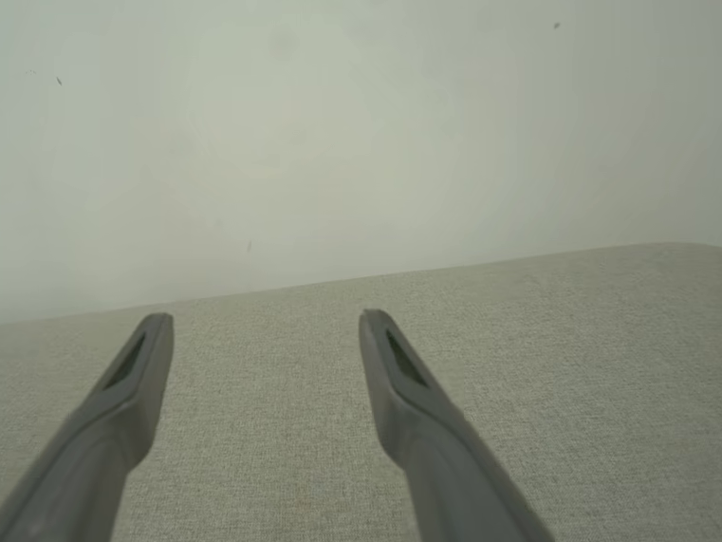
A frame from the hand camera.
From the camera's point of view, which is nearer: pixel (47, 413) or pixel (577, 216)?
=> Pixel (47, 413)
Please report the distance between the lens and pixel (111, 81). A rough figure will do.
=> 52 centimetres
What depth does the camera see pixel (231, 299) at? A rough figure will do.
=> 45 centimetres
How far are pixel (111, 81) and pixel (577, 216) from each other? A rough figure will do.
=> 58 centimetres
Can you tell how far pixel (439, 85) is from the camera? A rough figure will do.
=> 55 centimetres
